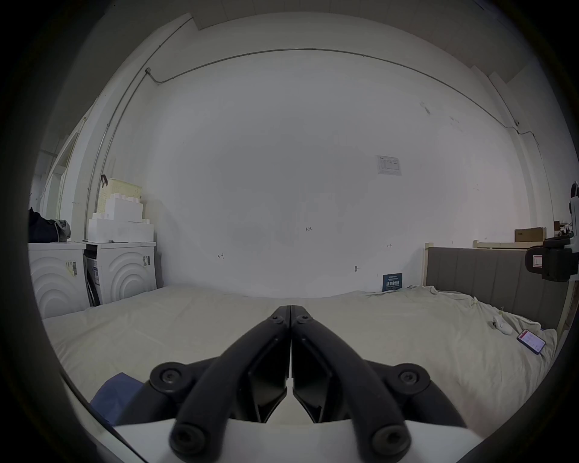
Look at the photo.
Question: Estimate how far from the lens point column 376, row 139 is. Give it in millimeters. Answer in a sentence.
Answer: Point column 376, row 139 lies at roughly 1171 mm from the camera.

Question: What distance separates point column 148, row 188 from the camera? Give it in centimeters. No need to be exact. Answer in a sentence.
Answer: Point column 148, row 188 lies at roughly 128 cm from the camera.

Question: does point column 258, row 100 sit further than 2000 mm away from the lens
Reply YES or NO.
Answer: NO

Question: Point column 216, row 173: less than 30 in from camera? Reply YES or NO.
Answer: NO

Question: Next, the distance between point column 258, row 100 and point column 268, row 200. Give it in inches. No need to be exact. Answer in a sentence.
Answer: Point column 258, row 100 and point column 268, row 200 sit about 39 in from each other.

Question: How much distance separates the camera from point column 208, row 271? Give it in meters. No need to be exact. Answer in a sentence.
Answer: In camera coordinates, point column 208, row 271 has a depth of 1.20 m.

